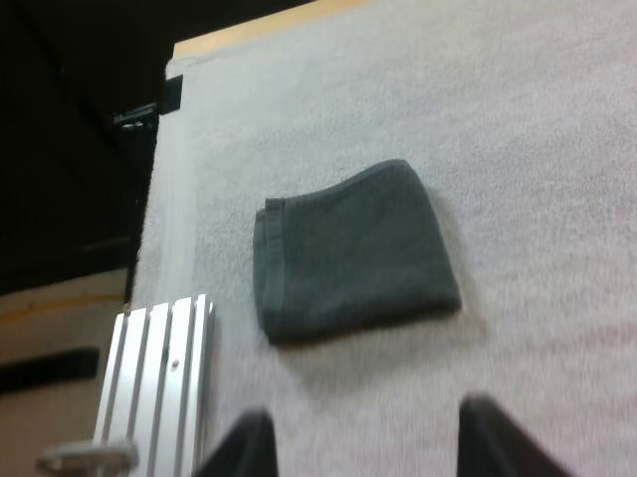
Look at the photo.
In this image, the depth of the folded towel near x=347, y=247 is roughly 46.1 centimetres.
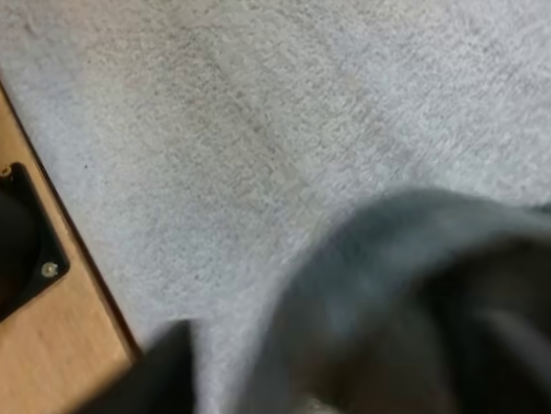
In this image, the depth of the point at x=311, y=46 is roughly 32.4 centimetres.
